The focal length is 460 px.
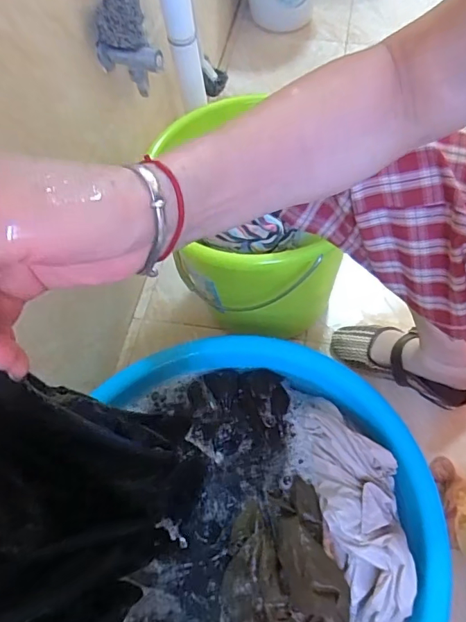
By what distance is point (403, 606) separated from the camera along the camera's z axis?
1.559ft

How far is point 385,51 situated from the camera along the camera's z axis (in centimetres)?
29.8

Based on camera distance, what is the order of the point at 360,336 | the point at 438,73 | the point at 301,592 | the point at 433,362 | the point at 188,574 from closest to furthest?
1. the point at 438,73
2. the point at 301,592
3. the point at 188,574
4. the point at 433,362
5. the point at 360,336

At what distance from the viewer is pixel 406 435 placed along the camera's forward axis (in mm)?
570

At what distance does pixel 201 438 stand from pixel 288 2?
3.695ft

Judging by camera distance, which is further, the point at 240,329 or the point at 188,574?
the point at 240,329

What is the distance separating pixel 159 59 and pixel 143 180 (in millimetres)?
519

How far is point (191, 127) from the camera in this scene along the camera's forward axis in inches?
26.45

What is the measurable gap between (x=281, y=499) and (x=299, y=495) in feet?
0.086

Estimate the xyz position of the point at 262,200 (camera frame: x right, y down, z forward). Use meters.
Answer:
(0.019, -0.067, 0.278)

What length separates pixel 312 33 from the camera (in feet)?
4.039

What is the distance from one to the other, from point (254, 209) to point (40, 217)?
0.126 m

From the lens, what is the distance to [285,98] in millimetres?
271

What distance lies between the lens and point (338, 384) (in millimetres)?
611

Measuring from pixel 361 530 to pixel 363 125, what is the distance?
433 millimetres

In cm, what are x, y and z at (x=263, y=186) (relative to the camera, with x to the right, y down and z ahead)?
(1.9, -7.3, 27.0)

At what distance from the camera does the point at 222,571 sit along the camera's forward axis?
55.1 cm

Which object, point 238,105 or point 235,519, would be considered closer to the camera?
point 235,519

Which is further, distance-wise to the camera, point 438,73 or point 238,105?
point 238,105

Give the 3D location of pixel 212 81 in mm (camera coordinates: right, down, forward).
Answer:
(-39, -512, 1041)

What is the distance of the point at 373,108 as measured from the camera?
28.6 centimetres

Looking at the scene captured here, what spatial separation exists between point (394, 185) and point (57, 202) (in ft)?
1.051

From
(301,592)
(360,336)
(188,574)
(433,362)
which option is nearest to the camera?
(301,592)
